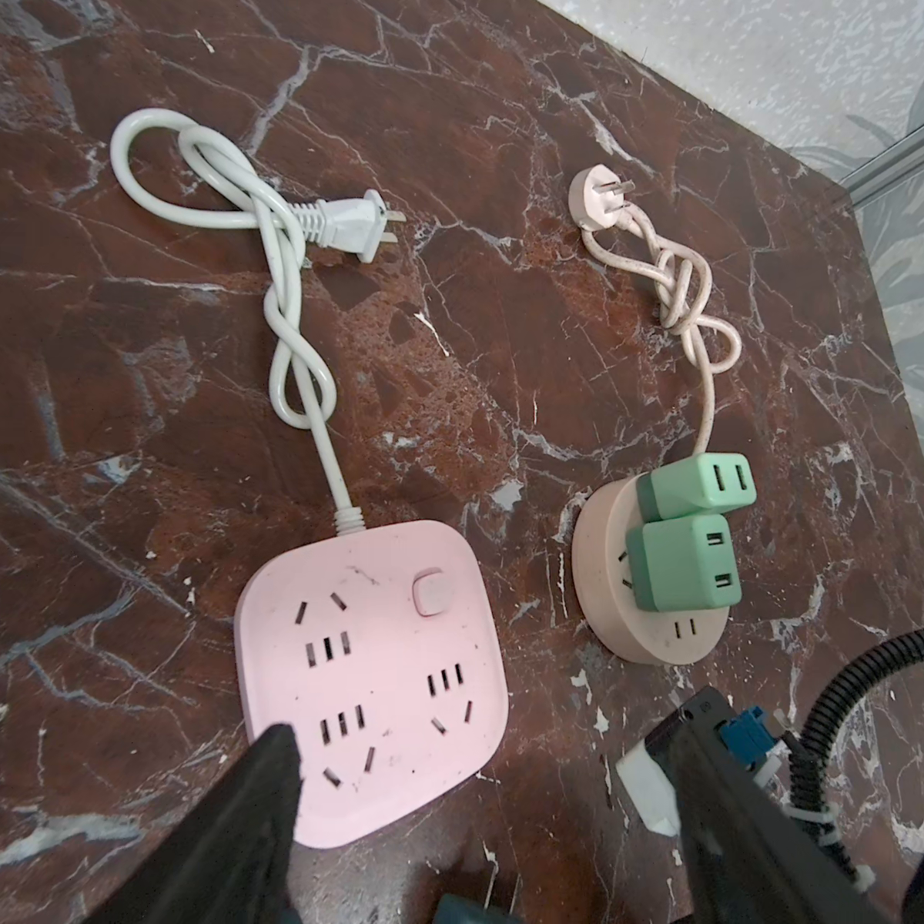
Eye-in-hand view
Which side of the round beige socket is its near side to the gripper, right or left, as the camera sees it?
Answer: left
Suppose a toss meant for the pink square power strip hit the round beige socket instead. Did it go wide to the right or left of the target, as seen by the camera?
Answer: right
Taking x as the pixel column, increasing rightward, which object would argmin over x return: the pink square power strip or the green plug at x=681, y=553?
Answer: the pink square power strip
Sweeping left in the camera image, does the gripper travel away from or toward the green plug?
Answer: away from
